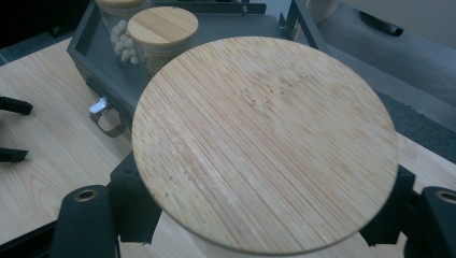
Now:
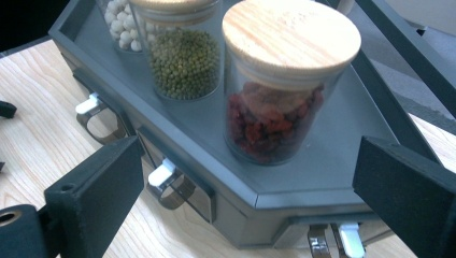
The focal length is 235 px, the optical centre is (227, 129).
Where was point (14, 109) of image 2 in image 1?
[31, 107]
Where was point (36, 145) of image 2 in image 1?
[51, 137]
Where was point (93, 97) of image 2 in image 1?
[102, 100]
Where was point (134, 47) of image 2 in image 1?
[133, 62]
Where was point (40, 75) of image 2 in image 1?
[48, 77]
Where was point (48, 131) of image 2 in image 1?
[60, 126]
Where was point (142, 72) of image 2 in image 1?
[139, 81]
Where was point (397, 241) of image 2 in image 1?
hidden
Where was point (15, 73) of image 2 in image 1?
[27, 75]
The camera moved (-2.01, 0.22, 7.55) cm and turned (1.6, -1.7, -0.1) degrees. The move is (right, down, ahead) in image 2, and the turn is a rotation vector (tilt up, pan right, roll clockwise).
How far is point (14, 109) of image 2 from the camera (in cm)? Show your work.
In image 1: (31, 107)
Lens distortion: small
Without the rotation = (31, 107) rotated by (-1.6, 1.7, 0.1) degrees = (43, 114)
Shift in x = 43 - 14 = 29 px
Pixels from centre = 43 - 227 = -184 px
Depth = (focal length × move right - pixels from centre × move ahead) / shift = (235 × (-2.01) - (-184) × 7.55) / 29 = (-472.35 - (-1389.2)) / 29 = 916.85 / 29 = 31.6 cm
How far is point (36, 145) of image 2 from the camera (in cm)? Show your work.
In image 1: (51, 137)
Lens distortion: small
Without the rotation = (51, 137) rotated by (-1.6, 1.7, 0.1) degrees = (61, 143)
Shift in x = 61 - 36 = 25 px
Pixels from centre = 61 - 227 = -166 px
Depth = (focal length × move right - pixels from centre × move ahead) / shift = (235 × (-2.01) - (-166) × 7.55) / 25 = (-472.35 - (-1253.3)) / 25 = 780.95 / 25 = 31.2 cm
